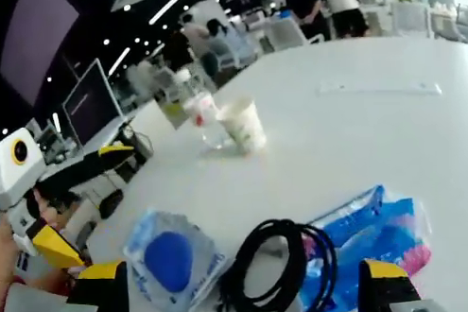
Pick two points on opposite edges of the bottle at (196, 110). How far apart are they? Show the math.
True size ≈ 5.5 cm
Endpoints: (187, 115), (214, 101)
Size in pixels = √((214 − 187)² + (115 − 101)²) = 30 px
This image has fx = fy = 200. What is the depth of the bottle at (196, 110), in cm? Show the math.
Depth = focal length × true size / size in pixels = 200 × 5.5 / 30 = 36.7 cm
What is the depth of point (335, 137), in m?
0.278
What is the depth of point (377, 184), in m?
0.191
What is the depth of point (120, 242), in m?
0.338
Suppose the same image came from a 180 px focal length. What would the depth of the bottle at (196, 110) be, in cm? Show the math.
Depth = focal length × true size / size in pixels = 180 × 5.5 / 30 = 33.0 cm
